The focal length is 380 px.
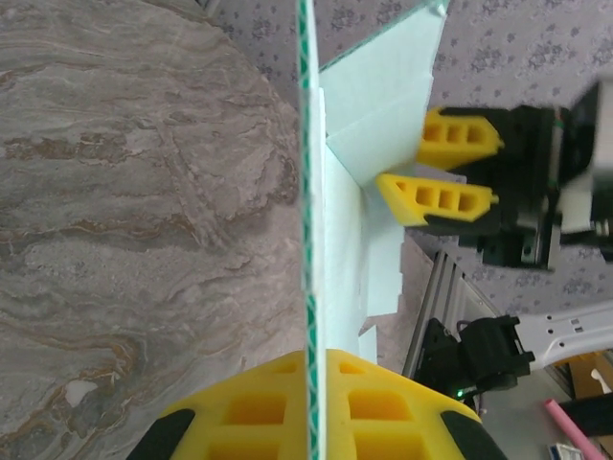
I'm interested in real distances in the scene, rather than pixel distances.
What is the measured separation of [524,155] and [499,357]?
0.351 meters

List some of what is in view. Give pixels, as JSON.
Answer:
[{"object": "sheet", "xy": [345, 241]}]

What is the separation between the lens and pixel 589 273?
0.716 meters

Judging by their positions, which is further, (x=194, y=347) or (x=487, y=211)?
(x=194, y=347)

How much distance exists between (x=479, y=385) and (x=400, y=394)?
51.6 cm

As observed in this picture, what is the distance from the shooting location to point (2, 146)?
0.353 meters

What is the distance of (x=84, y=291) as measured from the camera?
0.334 metres

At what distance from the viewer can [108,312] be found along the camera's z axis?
337mm

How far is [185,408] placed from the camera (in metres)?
0.063

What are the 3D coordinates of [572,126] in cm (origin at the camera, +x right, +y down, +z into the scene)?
(13.6, -5.4, 19.3)

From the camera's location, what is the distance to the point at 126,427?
11.86 inches

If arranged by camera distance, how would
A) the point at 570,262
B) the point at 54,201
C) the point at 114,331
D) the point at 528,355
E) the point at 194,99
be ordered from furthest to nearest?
1. the point at 570,262
2. the point at 194,99
3. the point at 528,355
4. the point at 54,201
5. the point at 114,331

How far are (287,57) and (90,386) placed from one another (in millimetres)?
679

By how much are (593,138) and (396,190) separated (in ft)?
0.307

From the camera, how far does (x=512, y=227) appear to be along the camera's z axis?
0.207 metres

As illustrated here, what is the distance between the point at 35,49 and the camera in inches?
17.05

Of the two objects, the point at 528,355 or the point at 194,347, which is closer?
the point at 194,347

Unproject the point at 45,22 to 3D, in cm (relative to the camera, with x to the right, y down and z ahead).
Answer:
(-33.0, -25.9, 46.2)
